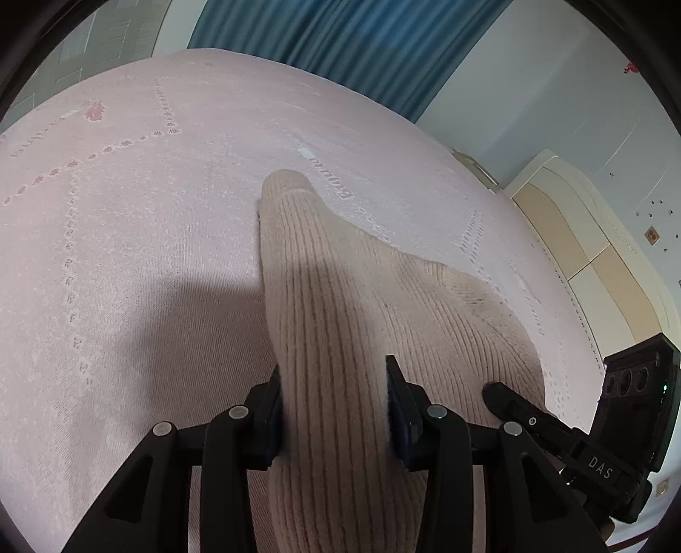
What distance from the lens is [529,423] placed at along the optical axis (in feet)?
0.358

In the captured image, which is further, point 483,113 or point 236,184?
point 483,113

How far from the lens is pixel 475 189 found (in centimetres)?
90.0

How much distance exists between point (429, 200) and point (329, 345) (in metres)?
0.486

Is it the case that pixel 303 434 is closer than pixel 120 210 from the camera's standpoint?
Yes

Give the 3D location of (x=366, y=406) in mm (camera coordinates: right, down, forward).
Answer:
(10, 40, 88)

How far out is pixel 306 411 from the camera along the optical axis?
8.6 centimetres

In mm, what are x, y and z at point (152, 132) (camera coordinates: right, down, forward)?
(-238, -210, 225)

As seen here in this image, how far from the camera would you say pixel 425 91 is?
1439 millimetres

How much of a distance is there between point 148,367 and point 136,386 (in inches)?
0.53

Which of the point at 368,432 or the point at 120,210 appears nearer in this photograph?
the point at 368,432

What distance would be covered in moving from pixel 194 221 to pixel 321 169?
0.215 meters

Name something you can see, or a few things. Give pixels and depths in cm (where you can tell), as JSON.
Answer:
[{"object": "pink bedspread", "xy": [128, 255], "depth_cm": 14.2}, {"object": "blue curtain", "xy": [362, 51]}, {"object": "cream ribbed knit sweater", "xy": [341, 298]}]

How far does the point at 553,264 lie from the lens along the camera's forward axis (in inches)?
44.73

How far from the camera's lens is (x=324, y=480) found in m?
0.072

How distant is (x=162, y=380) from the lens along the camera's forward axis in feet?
0.385

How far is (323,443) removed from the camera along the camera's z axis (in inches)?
3.16

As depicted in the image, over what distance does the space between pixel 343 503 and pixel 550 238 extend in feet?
5.739
